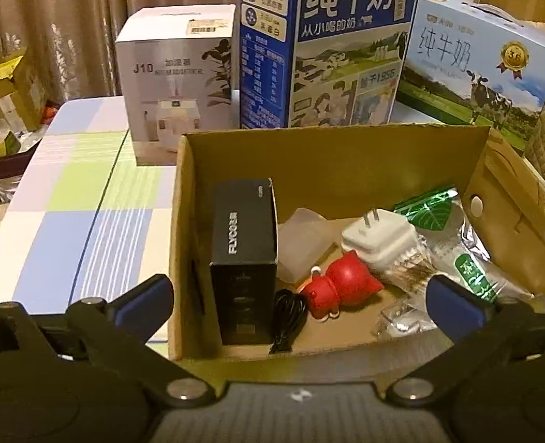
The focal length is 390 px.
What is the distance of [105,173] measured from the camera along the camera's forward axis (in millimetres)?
486

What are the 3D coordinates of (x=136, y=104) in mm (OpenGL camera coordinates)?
(-165, 137, -431)

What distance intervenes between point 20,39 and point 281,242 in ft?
4.958

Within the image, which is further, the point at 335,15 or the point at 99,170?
the point at 99,170

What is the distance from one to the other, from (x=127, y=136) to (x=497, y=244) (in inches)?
20.51

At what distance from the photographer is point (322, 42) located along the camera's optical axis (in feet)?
1.227

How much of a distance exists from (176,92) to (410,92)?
416mm

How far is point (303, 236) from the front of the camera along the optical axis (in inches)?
15.39

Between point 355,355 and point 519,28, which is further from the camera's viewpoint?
point 519,28

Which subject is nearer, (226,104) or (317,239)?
(317,239)

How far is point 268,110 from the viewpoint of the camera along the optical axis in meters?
0.429

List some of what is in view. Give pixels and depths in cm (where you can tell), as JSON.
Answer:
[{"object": "red toy", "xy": [342, 281], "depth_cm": 34.7}, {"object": "white plug adapter", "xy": [379, 240], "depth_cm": 36.8}, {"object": "white humidifier carton", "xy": [177, 74], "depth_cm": 40.5}, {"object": "clear cup", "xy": [306, 234]}, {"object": "open cardboard box", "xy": [332, 162], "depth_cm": 37.7}, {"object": "tall blue milk carton", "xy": [337, 38], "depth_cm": 38.4}]

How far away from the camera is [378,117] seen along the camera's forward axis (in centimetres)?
53.9

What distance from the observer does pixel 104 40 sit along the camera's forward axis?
1.290 m

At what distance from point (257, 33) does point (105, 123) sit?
317 millimetres

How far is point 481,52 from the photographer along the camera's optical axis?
1.609ft

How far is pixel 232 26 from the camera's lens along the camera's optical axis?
392 mm

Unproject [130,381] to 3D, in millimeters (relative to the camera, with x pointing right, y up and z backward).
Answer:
(-26, -30, -64)
